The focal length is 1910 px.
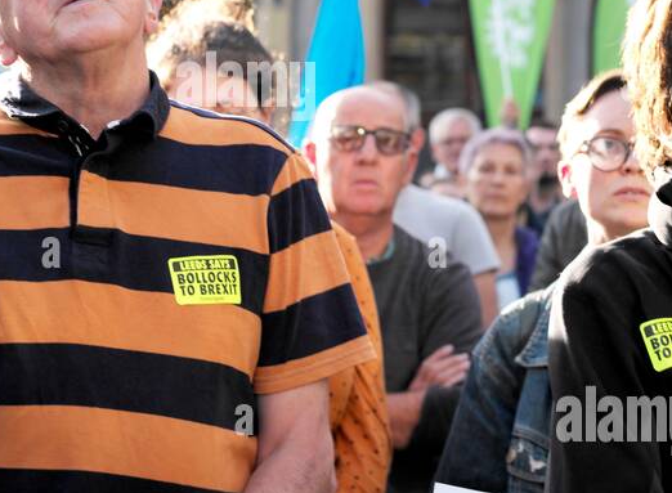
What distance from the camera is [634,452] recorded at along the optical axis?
3056mm

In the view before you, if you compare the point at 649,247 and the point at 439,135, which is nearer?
the point at 649,247

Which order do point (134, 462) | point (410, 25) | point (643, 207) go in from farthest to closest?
1. point (410, 25)
2. point (643, 207)
3. point (134, 462)

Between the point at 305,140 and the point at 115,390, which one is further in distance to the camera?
the point at 305,140

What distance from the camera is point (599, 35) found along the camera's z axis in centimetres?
1477

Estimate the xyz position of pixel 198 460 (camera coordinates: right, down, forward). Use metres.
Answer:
(-0.22, 0.34, 3.08)

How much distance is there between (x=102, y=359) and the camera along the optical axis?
3021mm

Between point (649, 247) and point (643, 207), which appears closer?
point (649, 247)

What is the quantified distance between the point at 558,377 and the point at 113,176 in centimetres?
80

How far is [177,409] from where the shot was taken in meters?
3.07

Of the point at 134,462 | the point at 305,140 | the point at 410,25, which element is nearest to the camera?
the point at 134,462

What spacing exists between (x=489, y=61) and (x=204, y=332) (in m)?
9.60

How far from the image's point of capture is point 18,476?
3011 millimetres

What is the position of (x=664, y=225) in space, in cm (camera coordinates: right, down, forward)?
(54, -3, 320)

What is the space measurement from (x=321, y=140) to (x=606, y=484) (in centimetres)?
230

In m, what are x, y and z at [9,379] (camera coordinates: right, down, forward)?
(-0.51, 0.21, 3.01)

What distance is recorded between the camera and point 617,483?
3052 millimetres

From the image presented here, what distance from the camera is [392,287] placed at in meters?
5.20

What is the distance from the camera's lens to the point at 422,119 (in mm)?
21649

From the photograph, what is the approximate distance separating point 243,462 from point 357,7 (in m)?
5.44

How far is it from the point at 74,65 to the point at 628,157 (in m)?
1.46

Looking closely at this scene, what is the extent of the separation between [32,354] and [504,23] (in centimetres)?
996

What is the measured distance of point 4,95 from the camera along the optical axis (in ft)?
10.6
